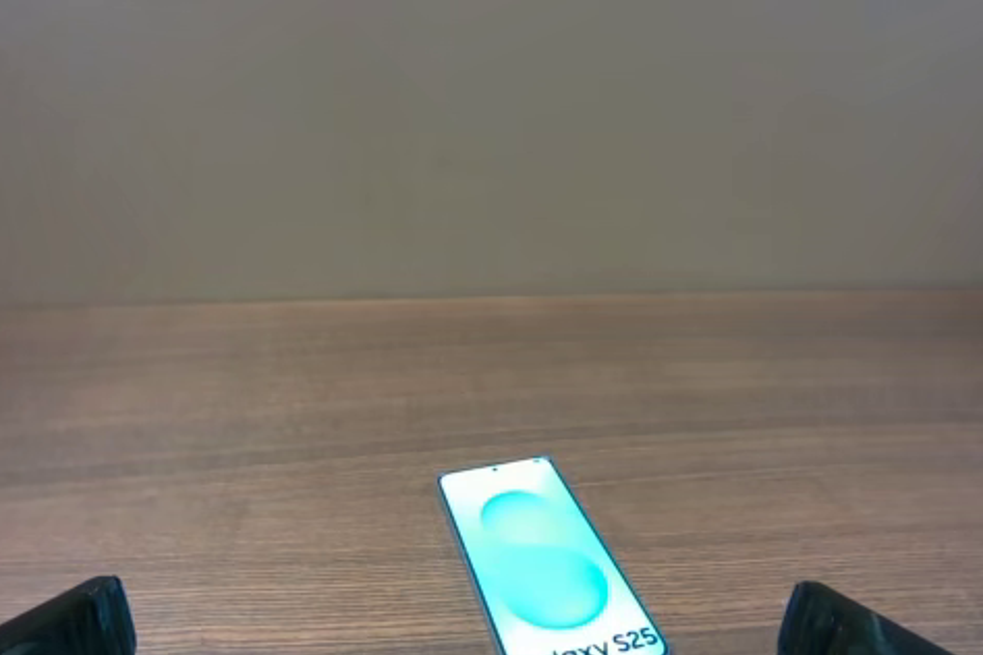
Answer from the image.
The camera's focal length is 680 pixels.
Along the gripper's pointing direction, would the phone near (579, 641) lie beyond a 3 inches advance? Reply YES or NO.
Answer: YES
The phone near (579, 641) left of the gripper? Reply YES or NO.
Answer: NO
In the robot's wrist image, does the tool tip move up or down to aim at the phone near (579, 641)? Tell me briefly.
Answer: Down, as the camera sees it.
